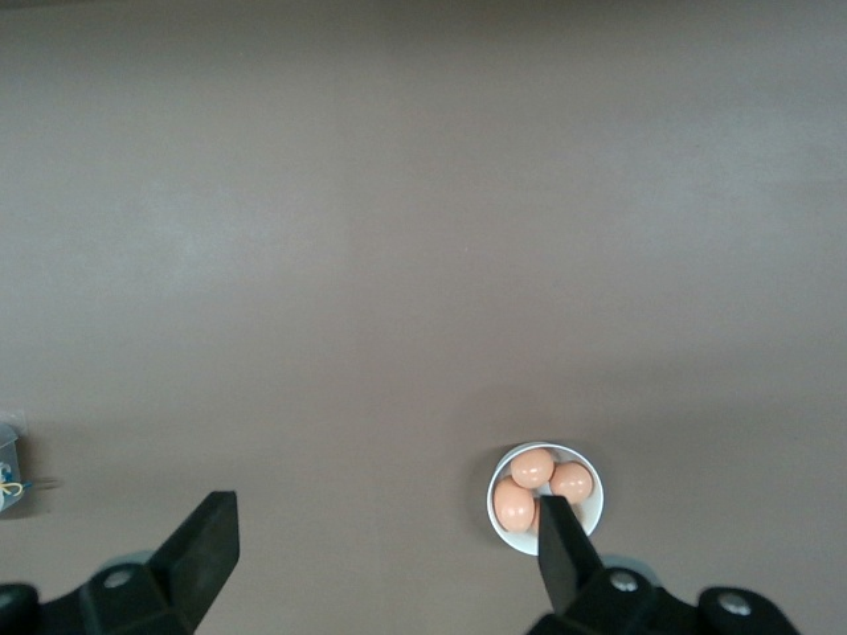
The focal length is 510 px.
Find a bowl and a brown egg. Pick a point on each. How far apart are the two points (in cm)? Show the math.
Bowl: at (589, 509), depth ≈ 52.8 cm
Brown egg: at (512, 502), depth ≈ 52.1 cm
Difference in the image plane ≈ 8.2 cm
Depth difference = 52.8 − 52.1 = 0.7 cm
Straight-line distance = √(difference in the image plane² + depth difference²) = √(8.2² + 0.7²) = 8.2 cm
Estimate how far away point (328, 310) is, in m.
0.549
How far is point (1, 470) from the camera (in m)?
0.541
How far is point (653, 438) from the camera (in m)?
0.559
